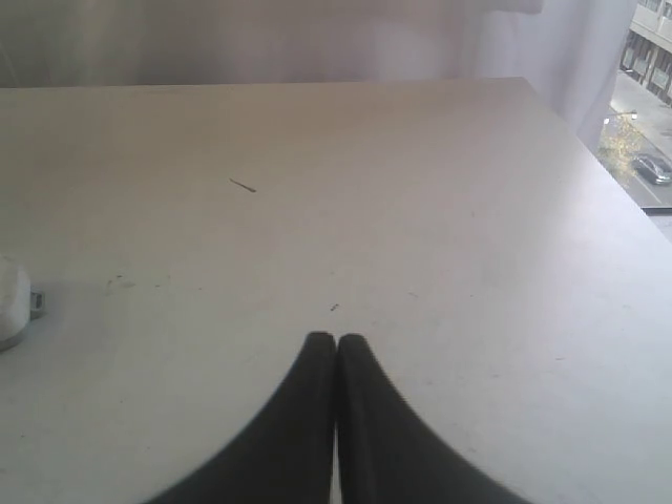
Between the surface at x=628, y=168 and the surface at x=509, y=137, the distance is 1.810 m.
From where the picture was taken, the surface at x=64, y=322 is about 0.332 m away.
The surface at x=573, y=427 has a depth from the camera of 0.260 m.
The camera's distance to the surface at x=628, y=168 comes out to 2.036 m.
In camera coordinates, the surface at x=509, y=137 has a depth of 0.515 m.
